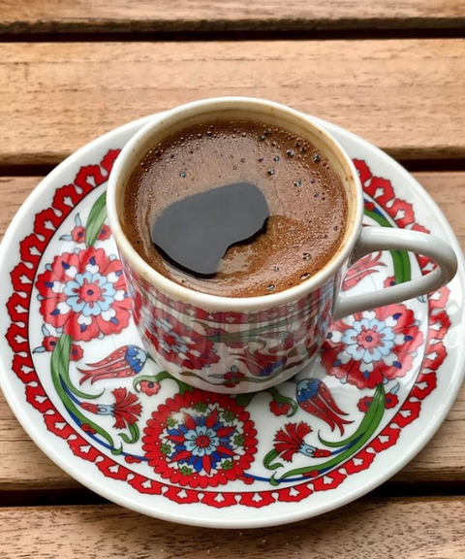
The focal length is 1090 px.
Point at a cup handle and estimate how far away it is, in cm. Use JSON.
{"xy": [408, 287], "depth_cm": 29.0}
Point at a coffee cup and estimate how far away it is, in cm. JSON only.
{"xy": [269, 318], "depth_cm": 26.8}
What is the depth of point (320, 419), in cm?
29.4
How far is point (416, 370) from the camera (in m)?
0.301
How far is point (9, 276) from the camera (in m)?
0.307
